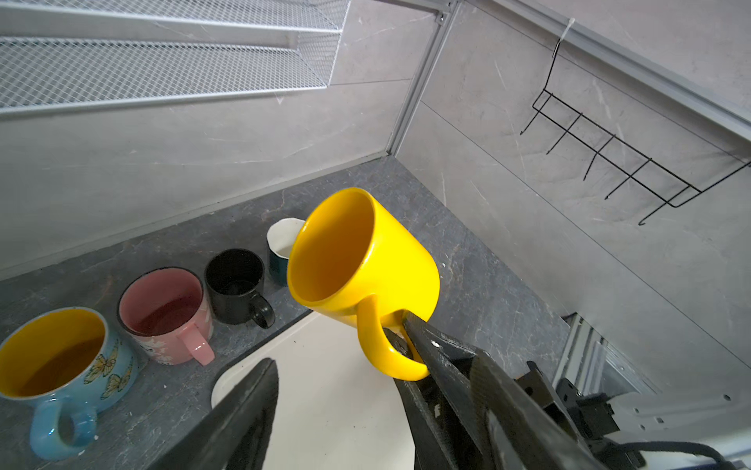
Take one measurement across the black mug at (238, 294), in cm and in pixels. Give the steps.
Actual size ≈ 11.6 cm
Endpoints: (229, 249), (245, 322)
Apparent size = √((245 − 229)² + (322 − 249)²) = 75 px
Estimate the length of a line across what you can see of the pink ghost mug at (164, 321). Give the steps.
Actual size ≈ 12.6 cm
Endpoints: (162, 268), (167, 364)
Apparent size = √((167 − 162)² + (364 − 268)²) = 96 px
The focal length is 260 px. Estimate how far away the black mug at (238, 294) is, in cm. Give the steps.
Distance from the camera = focal length × actual size ÷ apparent size = 260 × 11.6 ÷ 75 = 40.2 cm
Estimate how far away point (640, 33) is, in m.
0.481
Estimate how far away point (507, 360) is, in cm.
56.5
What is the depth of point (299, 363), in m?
0.435
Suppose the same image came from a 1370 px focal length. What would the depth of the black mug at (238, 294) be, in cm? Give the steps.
Distance from the camera = focal length × actual size ÷ apparent size = 1370 × 11.6 ÷ 75 = 211.9 cm
